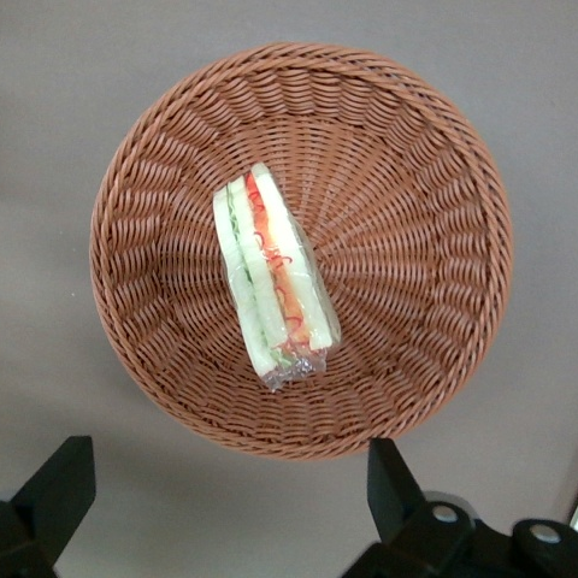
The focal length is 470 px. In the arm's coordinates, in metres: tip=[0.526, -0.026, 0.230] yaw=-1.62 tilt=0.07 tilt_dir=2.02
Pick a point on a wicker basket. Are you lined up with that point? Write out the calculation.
Wicker basket: at (388, 177)
Spot straight below the gripper: (258, 352)
Offset right in the picture ≈ 0.088 m
Offset up in the picture ≈ 0.098 m
Picture right, in the arm's axes = (cos(yaw), sin(yaw)) = (cos(-1.62), sin(-1.62)) = (-0.049, -0.999)
Picture up, in the arm's axes = (-sin(yaw), cos(yaw)) = (0.999, -0.049)
Move = offset right * picture right + offset up * picture up = 0.088 * (-0.049, -0.999) + 0.098 * (0.999, -0.049) = (0.094, -0.093) m
Goal = tip + move = (0.526, -0.026) + (0.094, -0.093) = (0.620, -0.119) m
Length of the move = sqrt(0.094^2 + (-0.093)^2) = 0.132 m
Lined up (within 0.02 m)? 0.132 >= 0.02, so no
